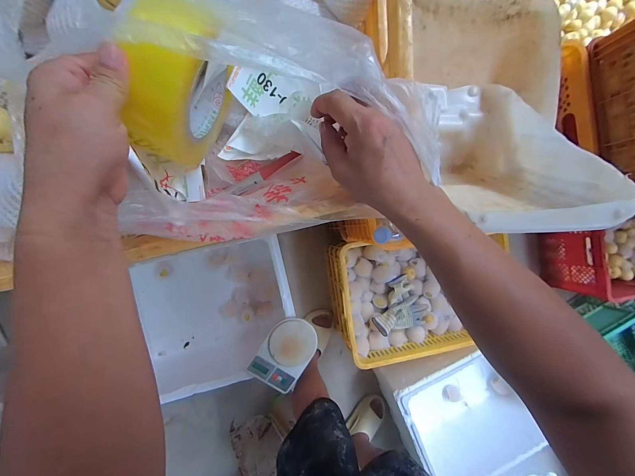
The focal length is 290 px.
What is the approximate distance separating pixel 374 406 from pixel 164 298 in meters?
0.98

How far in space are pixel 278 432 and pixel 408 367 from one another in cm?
51.0

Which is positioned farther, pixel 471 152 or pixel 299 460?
pixel 471 152

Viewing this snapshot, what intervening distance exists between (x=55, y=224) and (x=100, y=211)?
0.090 feet

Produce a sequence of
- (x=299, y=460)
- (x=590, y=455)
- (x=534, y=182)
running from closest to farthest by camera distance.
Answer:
(x=590, y=455) → (x=534, y=182) → (x=299, y=460)

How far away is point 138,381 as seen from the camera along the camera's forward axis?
0.765 ft

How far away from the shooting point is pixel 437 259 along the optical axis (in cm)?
26.9

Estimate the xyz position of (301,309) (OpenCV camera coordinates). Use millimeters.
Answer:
(-71, 316, 1292)

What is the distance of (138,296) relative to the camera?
41.96 inches

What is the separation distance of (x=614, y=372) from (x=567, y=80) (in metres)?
0.82

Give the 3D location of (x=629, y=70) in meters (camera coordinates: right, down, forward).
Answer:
(0.690, -0.370, 0.645)

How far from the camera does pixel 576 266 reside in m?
1.26

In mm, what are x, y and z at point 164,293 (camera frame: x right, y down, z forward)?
(-586, 214, 1119)

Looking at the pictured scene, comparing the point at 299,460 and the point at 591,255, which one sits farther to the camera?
the point at 591,255

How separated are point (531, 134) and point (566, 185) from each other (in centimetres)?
12.1

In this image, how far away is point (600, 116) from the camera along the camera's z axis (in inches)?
28.57

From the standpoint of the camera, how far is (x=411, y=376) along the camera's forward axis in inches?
41.20

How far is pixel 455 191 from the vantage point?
582mm

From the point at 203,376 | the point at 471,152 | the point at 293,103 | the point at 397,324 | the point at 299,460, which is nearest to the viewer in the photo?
the point at 293,103

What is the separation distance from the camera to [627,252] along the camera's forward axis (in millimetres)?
1351

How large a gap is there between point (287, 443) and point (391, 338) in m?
0.48

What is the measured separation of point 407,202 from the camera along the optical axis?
10.09 inches

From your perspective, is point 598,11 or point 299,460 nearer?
point 299,460
